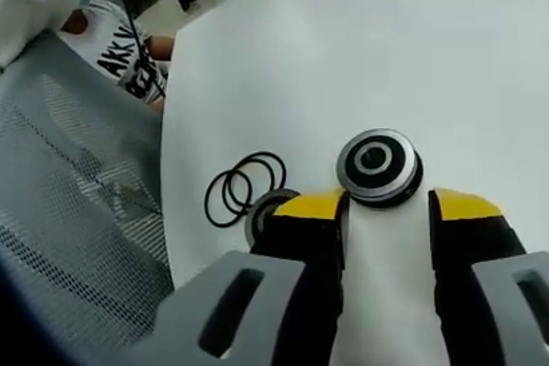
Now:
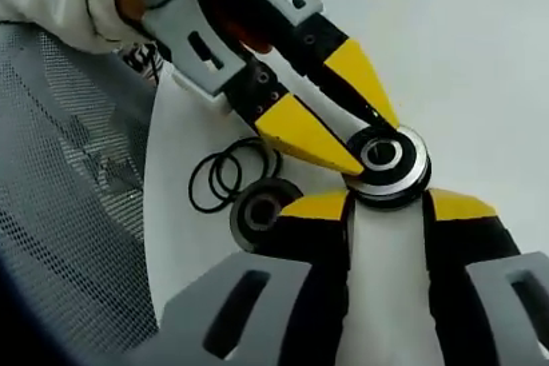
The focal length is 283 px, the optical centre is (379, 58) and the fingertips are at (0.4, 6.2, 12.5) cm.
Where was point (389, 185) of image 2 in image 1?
[382, 187]
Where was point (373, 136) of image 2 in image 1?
[365, 142]
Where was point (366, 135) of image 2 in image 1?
[359, 142]
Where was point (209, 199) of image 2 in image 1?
[224, 214]
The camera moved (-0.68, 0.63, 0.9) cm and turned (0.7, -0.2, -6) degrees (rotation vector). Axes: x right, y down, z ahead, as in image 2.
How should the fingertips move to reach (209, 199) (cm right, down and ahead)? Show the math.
Match in image 1: (224, 214)
Lens distortion: too large to triangulate
Depth by eye ≈ 13.1 cm
Right of the camera ≈ -10.2 cm
Down from the camera ≈ 8.5 cm
Offset = (right, down, depth) - fingertips = (-10.2, 8.5, 13.1) - (0.4, 6.2, 12.5) = (-10.6, 2.3, 0.6) cm
Between the fingers? no
